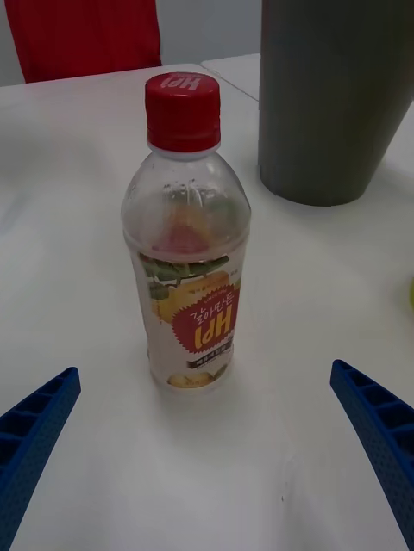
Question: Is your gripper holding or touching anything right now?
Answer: No, my gripper is open and isn't holding or touching anything.

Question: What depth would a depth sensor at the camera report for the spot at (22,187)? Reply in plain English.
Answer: Close to 45.6cm.

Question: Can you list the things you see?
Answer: I see a clear plastic bottle with a red cap, a dark grey container, a white table, something red in the background, a bit of something yellow-green at the right edge, and my blue gripper fingers.

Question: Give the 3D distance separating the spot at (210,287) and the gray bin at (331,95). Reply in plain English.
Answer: I get 27.5cm.

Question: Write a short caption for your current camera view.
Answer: A labelled drink bottle stands on a white tabletop between two open blue gripper fingers.

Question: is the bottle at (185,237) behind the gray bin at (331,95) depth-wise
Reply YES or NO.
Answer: NO.

